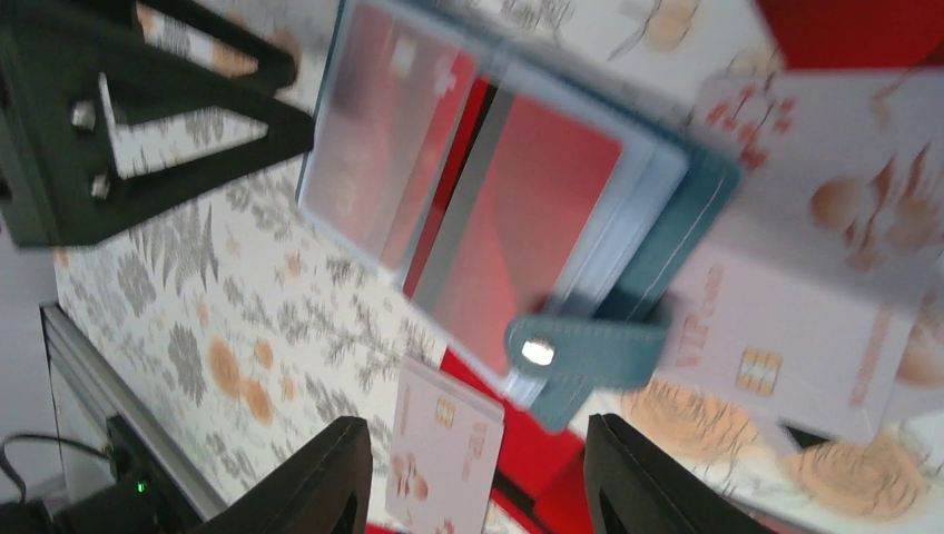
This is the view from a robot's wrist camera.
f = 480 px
Input: How far past the fingertips, in the pointing direction, is the pale VIP card at (446, 419) (cm)?
Output: 8.2
Input: Does the ray from the fingers go within 3 cm of the pale VIP card at (446, 419)?
Output: No
